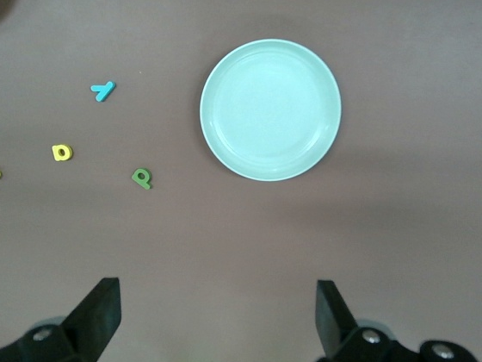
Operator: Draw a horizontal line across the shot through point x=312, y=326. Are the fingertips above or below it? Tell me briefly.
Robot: The fingertips appear above point x=312, y=326 in the shot.
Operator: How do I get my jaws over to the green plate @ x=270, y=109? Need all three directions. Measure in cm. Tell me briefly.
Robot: About 5.4 centimetres right, 10.3 centimetres up and 33.9 centimetres forward.
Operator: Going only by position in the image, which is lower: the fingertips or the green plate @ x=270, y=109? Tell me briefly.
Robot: The fingertips are lower in the image.
